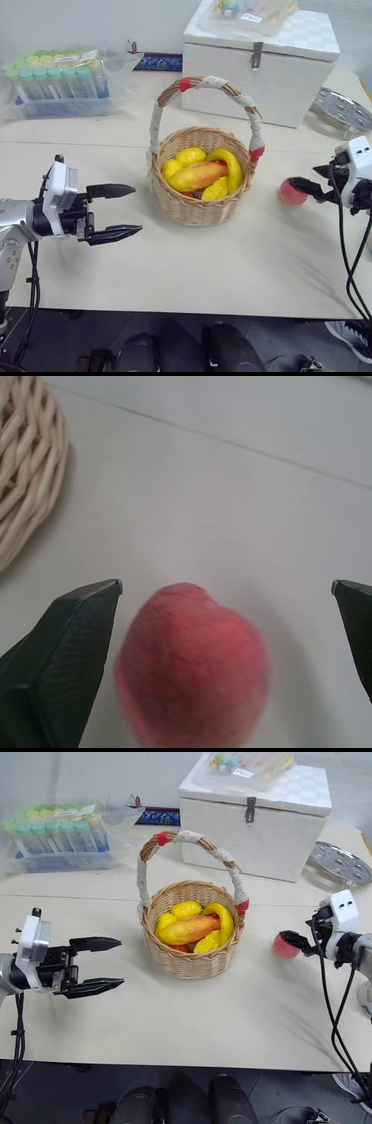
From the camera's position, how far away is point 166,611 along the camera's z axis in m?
0.096

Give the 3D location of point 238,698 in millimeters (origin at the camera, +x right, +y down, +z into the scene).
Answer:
(15, 39, 86)

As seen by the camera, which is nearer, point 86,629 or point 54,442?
point 86,629

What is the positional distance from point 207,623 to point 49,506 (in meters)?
0.104

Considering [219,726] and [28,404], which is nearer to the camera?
[219,726]

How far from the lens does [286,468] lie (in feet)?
0.696

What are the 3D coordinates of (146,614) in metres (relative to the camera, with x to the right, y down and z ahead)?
(-0.012, 0.017, 0.100)

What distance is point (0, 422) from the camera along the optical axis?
0.131 meters

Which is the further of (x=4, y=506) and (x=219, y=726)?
(x=4, y=506)

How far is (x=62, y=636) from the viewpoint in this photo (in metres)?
0.064

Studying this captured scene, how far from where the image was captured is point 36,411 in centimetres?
14.9

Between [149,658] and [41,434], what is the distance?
0.122 metres

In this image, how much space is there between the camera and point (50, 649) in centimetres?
6.1

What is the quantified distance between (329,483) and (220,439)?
8.3 centimetres

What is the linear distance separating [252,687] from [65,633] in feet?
0.188

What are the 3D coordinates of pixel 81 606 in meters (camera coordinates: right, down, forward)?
(-0.024, 0.010, 0.073)

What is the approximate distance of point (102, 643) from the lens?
8.6 cm

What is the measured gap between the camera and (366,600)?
80 millimetres

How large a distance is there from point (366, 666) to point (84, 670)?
72mm

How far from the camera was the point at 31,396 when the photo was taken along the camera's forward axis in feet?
0.489
